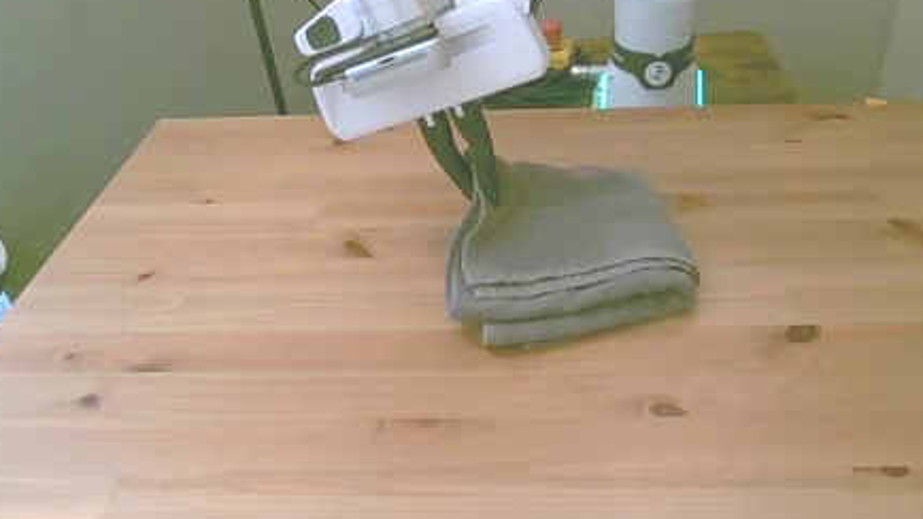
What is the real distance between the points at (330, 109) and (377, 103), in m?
0.042
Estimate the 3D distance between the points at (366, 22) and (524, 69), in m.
0.128
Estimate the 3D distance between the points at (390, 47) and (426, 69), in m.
0.034
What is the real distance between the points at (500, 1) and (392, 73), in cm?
11.2
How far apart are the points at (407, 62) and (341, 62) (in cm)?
5.4
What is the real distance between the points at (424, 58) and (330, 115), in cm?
10.0
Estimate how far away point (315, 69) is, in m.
0.695
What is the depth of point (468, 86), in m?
0.685
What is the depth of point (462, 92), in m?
0.689
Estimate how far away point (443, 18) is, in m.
0.666
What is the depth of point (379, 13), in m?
0.646
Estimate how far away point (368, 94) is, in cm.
70.4
